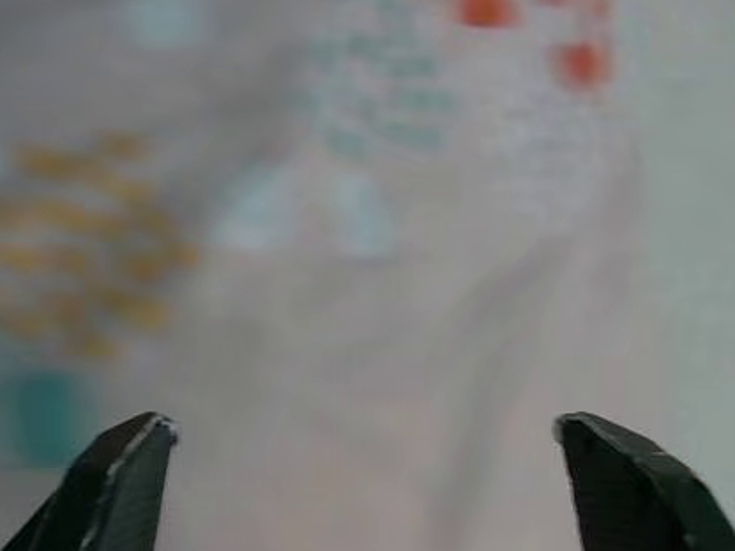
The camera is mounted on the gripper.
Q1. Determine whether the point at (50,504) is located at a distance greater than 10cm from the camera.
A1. No.

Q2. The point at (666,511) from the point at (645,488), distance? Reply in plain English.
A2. Just about 0.5cm.

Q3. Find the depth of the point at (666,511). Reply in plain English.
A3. Roughly 8.1cm.

